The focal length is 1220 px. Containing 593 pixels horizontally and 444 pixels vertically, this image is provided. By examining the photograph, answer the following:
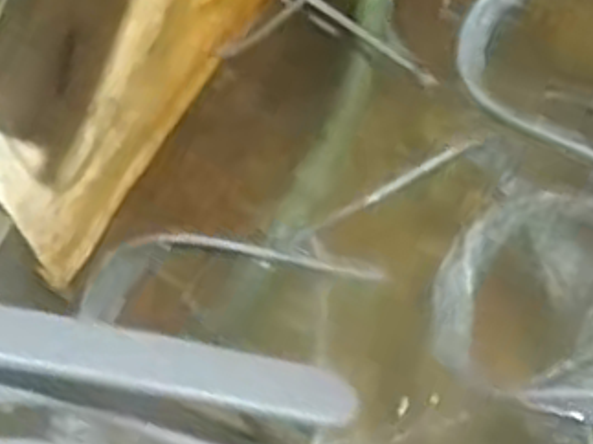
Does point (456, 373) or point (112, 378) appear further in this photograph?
point (456, 373)

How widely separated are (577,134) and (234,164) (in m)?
0.246

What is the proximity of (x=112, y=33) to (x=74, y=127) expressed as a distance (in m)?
0.067

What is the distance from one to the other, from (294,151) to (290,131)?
0.015m

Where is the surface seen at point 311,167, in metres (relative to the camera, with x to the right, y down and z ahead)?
(0.010, -0.037, 0.843)

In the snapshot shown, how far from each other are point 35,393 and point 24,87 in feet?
1.243

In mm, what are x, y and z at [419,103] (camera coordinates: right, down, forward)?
(92, -89, 924)

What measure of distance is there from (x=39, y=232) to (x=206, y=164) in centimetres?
25.6

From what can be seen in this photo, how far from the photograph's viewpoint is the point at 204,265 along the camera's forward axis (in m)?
0.807

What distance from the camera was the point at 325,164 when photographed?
836mm

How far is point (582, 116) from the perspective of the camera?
0.812m

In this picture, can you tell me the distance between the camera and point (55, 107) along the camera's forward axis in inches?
26.48

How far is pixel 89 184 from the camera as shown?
677 millimetres

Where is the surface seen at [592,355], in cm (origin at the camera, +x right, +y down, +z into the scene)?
(17.5, 7.9, 72.3)

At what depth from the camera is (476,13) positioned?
2.745 ft

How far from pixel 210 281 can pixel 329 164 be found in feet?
0.379

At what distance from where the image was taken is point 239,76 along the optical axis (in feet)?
2.909

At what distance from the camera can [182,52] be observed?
0.761m

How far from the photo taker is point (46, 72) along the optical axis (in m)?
0.676
